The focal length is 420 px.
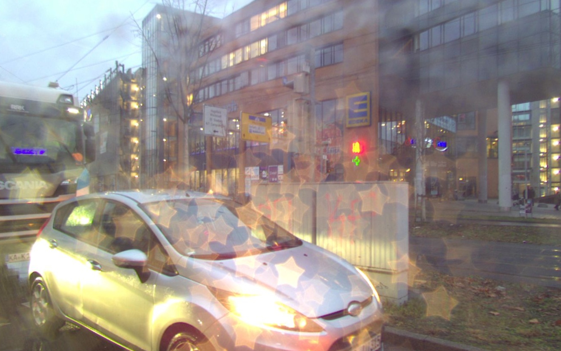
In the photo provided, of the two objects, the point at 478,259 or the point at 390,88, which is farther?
the point at 390,88

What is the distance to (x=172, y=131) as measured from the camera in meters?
68.1

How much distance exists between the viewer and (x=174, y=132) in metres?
66.1

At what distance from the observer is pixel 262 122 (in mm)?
34095

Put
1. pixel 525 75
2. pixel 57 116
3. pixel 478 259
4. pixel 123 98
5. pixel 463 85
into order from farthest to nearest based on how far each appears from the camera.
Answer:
pixel 123 98 > pixel 463 85 > pixel 525 75 > pixel 478 259 > pixel 57 116

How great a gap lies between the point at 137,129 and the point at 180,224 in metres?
76.3

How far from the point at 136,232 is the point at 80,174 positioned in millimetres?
2515

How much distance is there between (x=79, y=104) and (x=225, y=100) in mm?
47835

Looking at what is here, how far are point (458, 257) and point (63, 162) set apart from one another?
8897 mm

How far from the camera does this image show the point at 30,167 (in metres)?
5.95

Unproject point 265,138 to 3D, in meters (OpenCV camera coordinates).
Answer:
(-1.30, -2.92, 34.34)

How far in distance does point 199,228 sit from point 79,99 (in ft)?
13.8

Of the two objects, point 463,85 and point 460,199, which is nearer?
point 463,85

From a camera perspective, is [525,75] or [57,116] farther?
[525,75]

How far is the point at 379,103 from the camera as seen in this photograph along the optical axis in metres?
42.8

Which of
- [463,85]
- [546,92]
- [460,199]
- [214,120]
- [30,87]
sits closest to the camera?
[30,87]

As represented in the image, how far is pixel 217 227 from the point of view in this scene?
4338mm

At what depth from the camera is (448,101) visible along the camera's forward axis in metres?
42.0

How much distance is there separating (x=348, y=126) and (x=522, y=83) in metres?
14.1

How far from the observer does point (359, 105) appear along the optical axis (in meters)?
40.0

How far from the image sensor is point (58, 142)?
7349mm

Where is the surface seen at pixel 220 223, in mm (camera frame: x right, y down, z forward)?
(-624, 479, 4312)

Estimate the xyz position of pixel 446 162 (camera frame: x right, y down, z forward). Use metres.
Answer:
(17.03, -1.32, 45.32)
